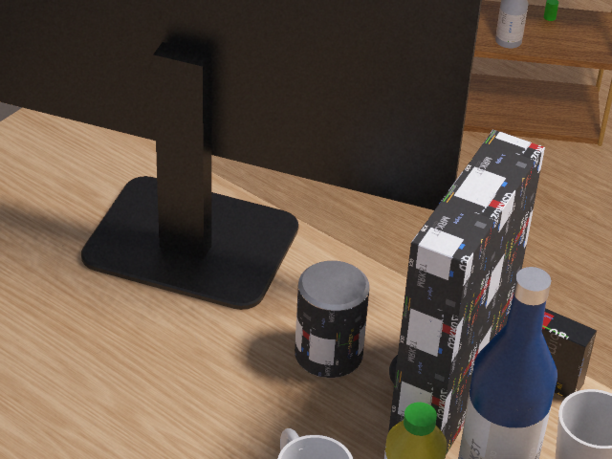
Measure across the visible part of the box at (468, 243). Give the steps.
Physical size ≈ 27.0 cm
Edge pixels: (425, 402), (500, 132)
Size in pixels = √((500 - 425)² + (402 - 132)²) = 280 px
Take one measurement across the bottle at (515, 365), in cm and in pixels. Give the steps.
Physical size ≈ 7.3 cm
Edge pixels: (475, 359), (556, 373)
Size in pixels = √((556 - 475)² + (373 - 359)²) = 82 px
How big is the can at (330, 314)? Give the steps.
Physical size ≈ 12.4 cm
Edge pixels: (325, 376), (336, 261)
Size in pixels = √((336 - 325)² + (376 - 261)²) = 116 px
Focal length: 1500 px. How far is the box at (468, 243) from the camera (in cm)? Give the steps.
Depth = focal length · physical size / size in pixels = 1500 · 27.0 / 280 = 144.6 cm
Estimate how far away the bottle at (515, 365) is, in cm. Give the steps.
Depth = focal length · physical size / size in pixels = 1500 · 7.3 / 82 = 133.5 cm
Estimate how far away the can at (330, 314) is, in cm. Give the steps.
Depth = focal length · physical size / size in pixels = 1500 · 12.4 / 116 = 160.3 cm
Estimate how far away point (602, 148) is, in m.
3.318
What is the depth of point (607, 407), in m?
1.450
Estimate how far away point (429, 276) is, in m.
1.342
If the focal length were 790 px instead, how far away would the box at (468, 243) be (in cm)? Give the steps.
Depth = focal length · physical size / size in pixels = 790 · 27.0 / 280 = 76.2 cm
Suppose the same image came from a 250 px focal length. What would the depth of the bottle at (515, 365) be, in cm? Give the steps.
Depth = focal length · physical size / size in pixels = 250 · 7.3 / 82 = 22.3 cm
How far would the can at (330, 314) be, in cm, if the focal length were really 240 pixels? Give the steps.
Depth = focal length · physical size / size in pixels = 240 · 12.4 / 116 = 25.7 cm
